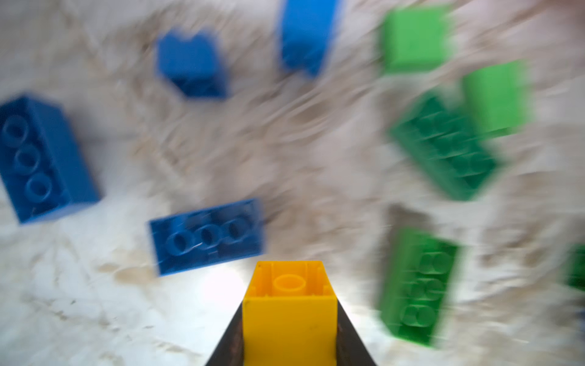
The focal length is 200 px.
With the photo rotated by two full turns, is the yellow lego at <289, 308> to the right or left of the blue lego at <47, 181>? right
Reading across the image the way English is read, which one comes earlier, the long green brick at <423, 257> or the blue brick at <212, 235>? the blue brick
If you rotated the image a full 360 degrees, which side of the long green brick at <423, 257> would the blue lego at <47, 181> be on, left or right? left
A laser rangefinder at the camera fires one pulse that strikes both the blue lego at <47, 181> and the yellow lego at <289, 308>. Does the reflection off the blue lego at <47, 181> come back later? yes
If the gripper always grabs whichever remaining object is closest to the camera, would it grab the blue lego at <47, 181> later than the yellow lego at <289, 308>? yes
